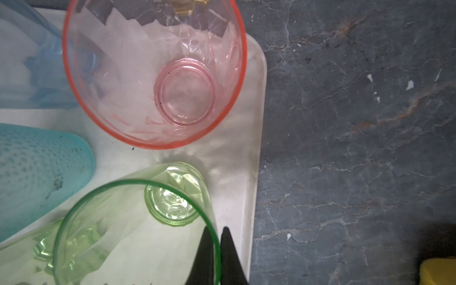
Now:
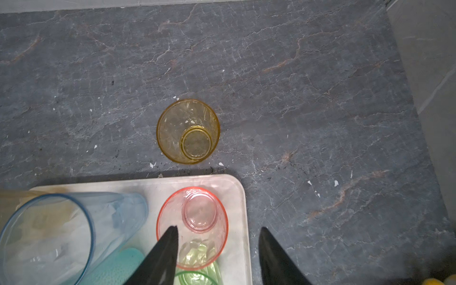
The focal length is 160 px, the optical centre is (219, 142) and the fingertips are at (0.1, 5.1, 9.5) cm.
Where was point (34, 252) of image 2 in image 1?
out of view
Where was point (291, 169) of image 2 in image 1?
[347, 50]
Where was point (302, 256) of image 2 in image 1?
[330, 180]
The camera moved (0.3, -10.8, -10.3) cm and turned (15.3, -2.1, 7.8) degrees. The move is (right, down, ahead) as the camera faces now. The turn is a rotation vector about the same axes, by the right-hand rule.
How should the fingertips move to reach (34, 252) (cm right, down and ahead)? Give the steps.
Same point in image 1: out of view, so can't triangulate
Estimated depth ≈ 15.6 cm
Right of the camera ≈ -18.1 cm
Down from the camera ≈ 10.0 cm
From the fingertips = (right, down, depth) − fingertips = (-18.1, 10.0, 15.6) − (0.1, 5.1, 9.5) = (-18.2, 4.9, 6.1) cm
Would the fingertips close on that exact spot? no
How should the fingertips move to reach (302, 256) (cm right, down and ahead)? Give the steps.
Same point in image 1: (330, 180)
Lens distortion: small
Corrected for the turn = (330, 180) rotated by (-15.3, 2.1, -7.8) degrees = (358, 212)
Disparity in x = 358 − 302 = 56 px
Pixels from centre = 358 − 219 = 139 px
Depth = (focal length × move right − pixels from centre × move ahead) ÷ disparity = (160 × 0.3 − 139 × (-10.3)) ÷ 56 = (48 − (-1431.7)) ÷ 56 = 1479.7 ÷ 56 = 26.4 cm
Right of the camera ≈ 13.7 cm
Down from the camera ≈ 17.5 cm
From the fingertips = (right, down, depth) − fingertips = (13.7, 17.5, 26.4) − (0.1, 5.1, 9.5) = (13.6, 12.4, 16.9) cm
Would the fingertips close on that exact spot? no
